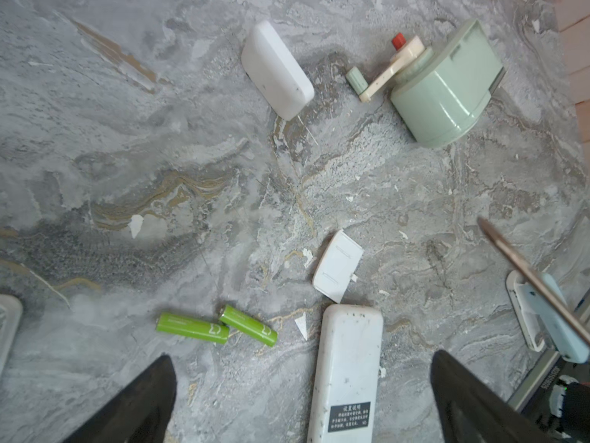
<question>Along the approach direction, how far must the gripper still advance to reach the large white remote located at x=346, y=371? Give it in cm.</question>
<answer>6.5 cm.</answer>
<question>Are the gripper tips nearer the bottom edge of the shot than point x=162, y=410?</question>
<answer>No.</answer>
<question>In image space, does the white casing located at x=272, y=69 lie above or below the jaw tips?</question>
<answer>Above.</answer>
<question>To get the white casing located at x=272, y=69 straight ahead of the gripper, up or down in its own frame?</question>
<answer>Up.</answer>
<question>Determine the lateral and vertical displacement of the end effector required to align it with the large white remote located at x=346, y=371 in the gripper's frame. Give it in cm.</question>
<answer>Right: 3.6 cm, then down: 9.6 cm.</answer>
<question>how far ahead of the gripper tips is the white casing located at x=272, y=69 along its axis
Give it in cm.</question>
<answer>12.9 cm.</answer>
